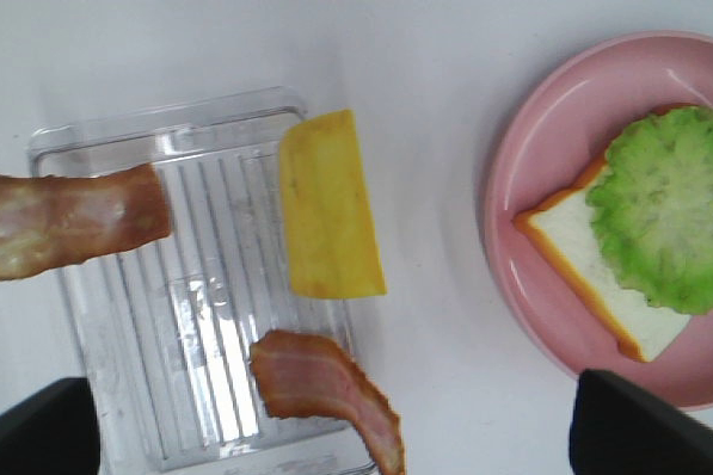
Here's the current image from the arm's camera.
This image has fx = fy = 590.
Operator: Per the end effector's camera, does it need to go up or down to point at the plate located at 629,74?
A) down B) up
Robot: B
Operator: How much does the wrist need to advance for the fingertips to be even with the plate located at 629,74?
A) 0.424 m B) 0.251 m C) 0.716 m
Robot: B
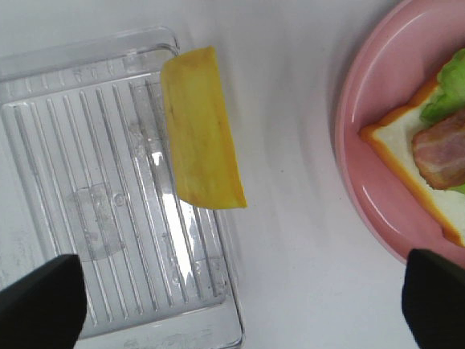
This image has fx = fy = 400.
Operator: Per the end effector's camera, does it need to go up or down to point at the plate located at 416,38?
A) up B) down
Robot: A
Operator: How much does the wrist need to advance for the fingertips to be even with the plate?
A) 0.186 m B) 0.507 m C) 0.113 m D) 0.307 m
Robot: A
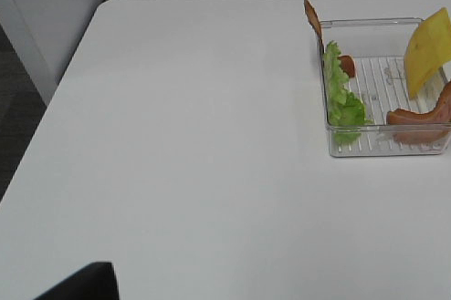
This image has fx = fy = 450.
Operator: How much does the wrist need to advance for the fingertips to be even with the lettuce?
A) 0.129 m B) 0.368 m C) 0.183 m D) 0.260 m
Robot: B
